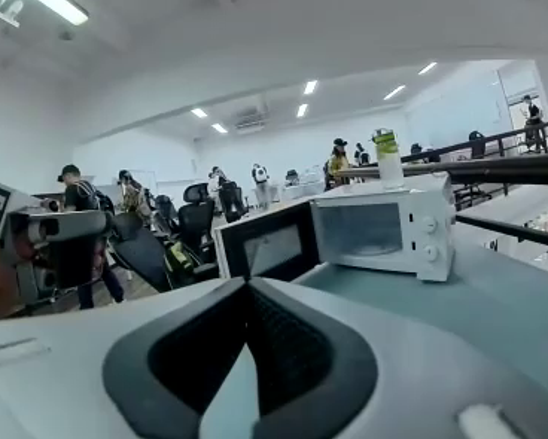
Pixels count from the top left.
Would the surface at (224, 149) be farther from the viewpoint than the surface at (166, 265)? yep
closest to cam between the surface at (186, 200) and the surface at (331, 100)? surface at (186, 200)
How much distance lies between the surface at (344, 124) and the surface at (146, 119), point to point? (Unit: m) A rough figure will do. 5.4
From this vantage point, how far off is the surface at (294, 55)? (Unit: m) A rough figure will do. 2.2
